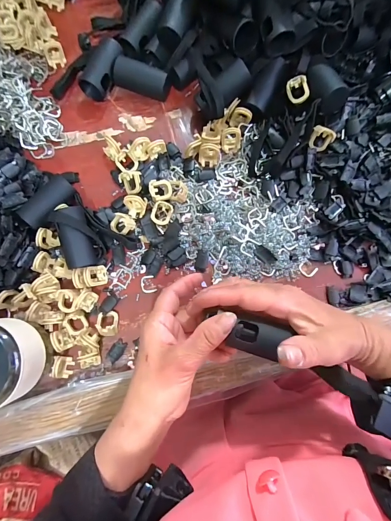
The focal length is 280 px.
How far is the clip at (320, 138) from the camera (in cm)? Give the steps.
Endpoints: (326, 127), (317, 152)
True size ≈ 2.9 cm
Size in the image = √((326 - 317)² + (152 - 127)²) = 27 px
Depth = focal length × true size / size in the image = 280 × 2.9 / 27 = 30.1 cm
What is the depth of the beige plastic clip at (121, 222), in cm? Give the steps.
Endpoints: (113, 219), (134, 229)
True size ≈ 2.7 cm
Size in the image = √((134 - 113)² + (229 - 219)²) = 23 px
Depth = focal length × true size / size in the image = 280 × 2.7 / 23 = 32.9 cm
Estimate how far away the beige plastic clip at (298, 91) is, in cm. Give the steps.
Endpoints: (297, 75), (297, 105)
True size ≈ 3.3 cm
Size in the image = 105 - 75 = 30 px
Depth = focal length × true size / size in the image = 280 × 3.3 / 30 = 30.8 cm
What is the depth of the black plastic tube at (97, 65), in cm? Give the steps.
Endpoints: (116, 41), (87, 96)
True size ≈ 7.3 cm
Size in the image = √((116 - 87)² + (96 - 41)²) = 62 px
Depth = focal length × true size / size in the image = 280 × 7.3 / 62 = 33.0 cm
